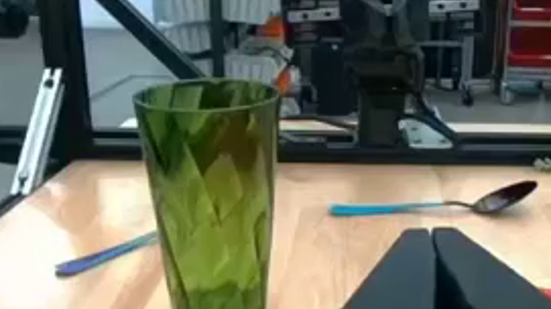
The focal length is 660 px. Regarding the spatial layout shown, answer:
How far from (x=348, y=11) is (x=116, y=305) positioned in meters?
0.300

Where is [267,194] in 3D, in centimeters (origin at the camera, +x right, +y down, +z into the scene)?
(-0.3, 2.5, 41.2)

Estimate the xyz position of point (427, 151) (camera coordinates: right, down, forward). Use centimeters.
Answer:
(17.6, -0.3, 73.5)

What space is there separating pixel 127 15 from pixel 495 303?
69.9cm

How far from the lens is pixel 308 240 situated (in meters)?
0.561

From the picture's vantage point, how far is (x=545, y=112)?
11.774 ft

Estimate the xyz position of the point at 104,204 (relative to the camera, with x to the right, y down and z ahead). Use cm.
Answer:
(-16.1, 4.8, 66.0)

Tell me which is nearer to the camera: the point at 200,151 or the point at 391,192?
the point at 200,151

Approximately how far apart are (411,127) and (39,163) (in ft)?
1.357

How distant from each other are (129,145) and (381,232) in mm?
342

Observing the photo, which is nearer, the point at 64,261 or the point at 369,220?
the point at 64,261

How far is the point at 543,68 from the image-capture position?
373.7 centimetres

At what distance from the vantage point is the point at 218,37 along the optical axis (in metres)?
2.713

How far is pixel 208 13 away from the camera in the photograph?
8.858 feet

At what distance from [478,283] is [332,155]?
0.671m

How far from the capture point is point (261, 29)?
9.325ft

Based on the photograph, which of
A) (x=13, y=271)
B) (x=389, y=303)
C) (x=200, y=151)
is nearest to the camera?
(x=389, y=303)

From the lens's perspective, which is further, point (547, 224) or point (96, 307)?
point (547, 224)

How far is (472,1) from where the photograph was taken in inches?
22.55

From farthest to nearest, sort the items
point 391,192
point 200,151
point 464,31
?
point 391,192 > point 464,31 > point 200,151

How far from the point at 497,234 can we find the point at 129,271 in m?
0.307

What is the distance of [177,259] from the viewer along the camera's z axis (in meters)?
0.413

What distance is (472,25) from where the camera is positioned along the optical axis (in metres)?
0.582
